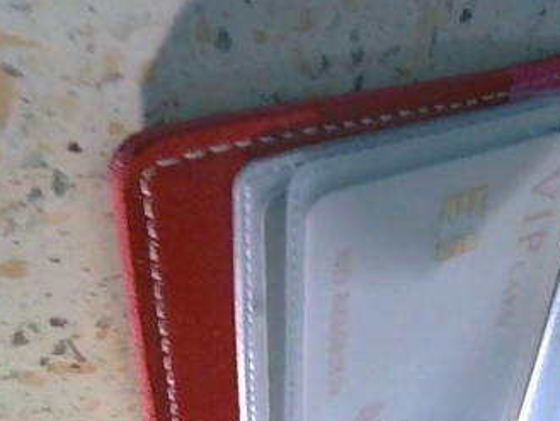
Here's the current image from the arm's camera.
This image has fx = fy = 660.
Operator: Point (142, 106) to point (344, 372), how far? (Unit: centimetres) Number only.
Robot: 5.0
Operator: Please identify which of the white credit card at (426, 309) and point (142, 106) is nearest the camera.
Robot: point (142, 106)
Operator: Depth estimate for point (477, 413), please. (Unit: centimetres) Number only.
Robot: 12.7
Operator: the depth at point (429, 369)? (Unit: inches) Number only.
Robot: 4.4
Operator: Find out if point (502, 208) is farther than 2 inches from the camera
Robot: Yep.
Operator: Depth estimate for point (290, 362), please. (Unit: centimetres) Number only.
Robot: 9.5
